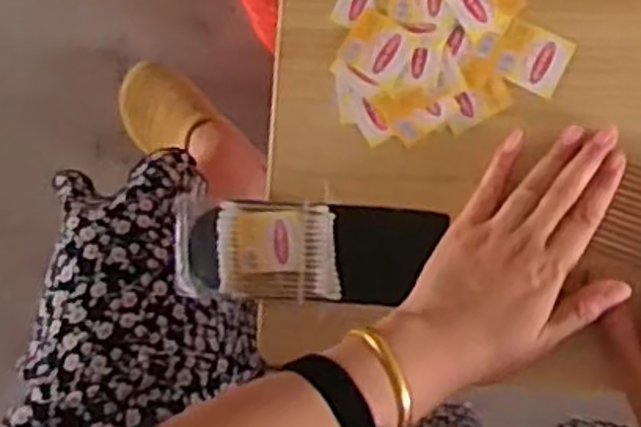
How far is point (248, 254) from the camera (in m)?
0.588
